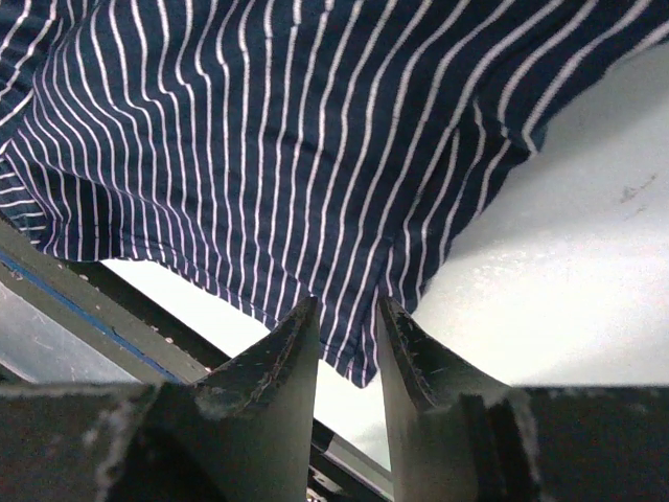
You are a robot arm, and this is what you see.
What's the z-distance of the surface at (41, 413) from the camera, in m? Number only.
0.034

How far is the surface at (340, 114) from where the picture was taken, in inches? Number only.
4.5

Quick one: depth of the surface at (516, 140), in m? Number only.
0.095

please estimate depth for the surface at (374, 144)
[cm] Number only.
11.8

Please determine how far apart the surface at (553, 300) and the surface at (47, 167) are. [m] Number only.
0.204

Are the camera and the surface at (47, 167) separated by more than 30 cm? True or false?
false

